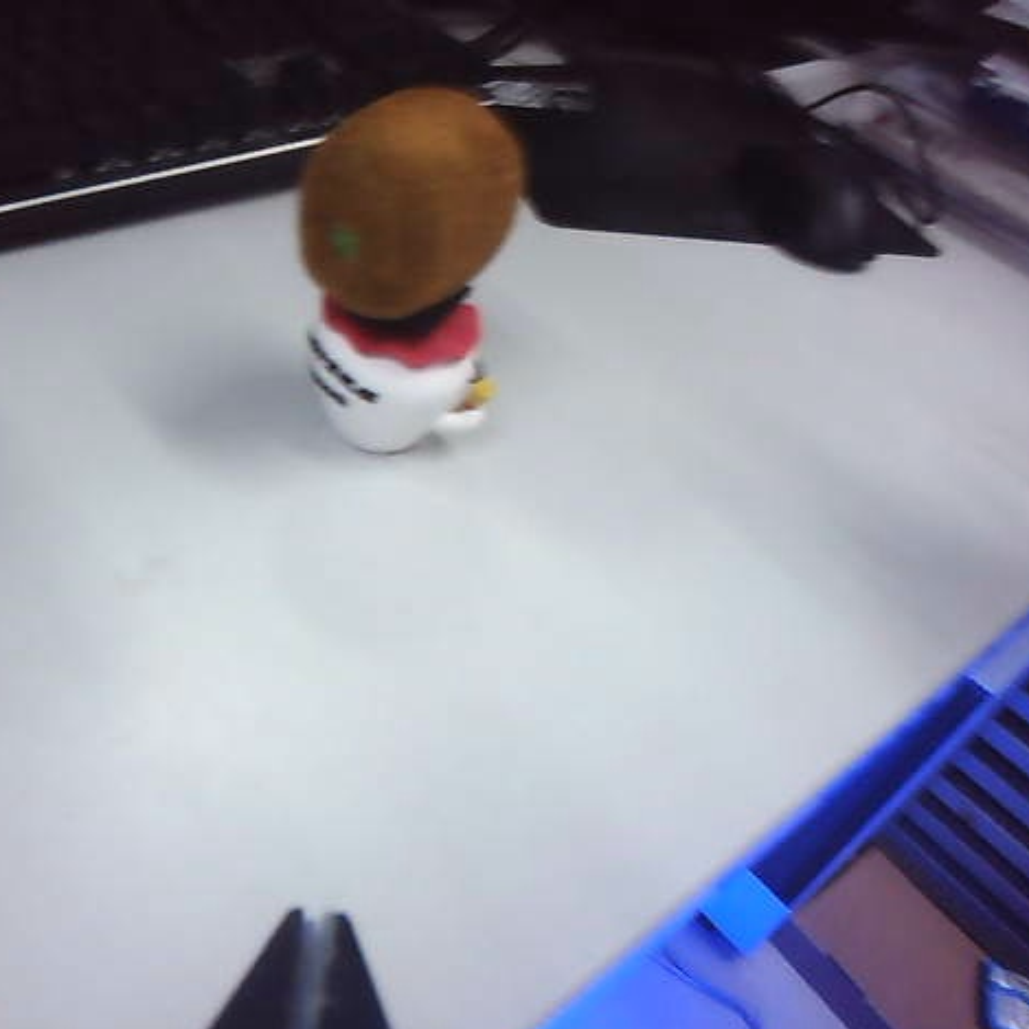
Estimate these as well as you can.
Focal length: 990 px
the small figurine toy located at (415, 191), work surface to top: 11.0 centimetres
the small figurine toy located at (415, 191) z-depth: 25.2 centimetres
